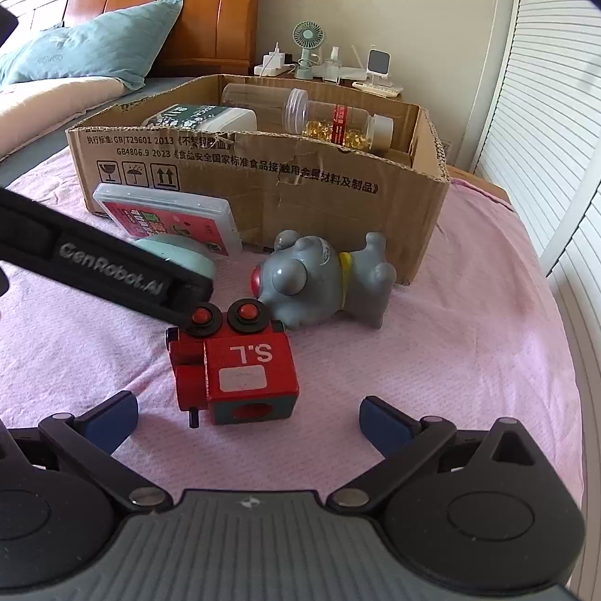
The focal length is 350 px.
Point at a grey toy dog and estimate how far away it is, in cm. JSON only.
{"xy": [303, 282], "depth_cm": 16.1}
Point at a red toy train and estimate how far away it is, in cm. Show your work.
Position in the image: (232, 362)
Endpoints: (172, 368), (291, 355)
Size in pixels = √((291 - 172)² + (368 - 355)²) = 120 px
Physical size ≈ 5.0 cm
Distance = focal length · physical size / size in pixels = 350 · 5.0 / 120 = 14.6 cm
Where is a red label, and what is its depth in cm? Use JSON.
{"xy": [142, 222], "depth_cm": 20.3}
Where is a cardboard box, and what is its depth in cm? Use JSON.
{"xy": [280, 182], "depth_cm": 17.9}
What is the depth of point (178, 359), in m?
0.14
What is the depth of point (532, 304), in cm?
19.7
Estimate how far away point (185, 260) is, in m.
0.18
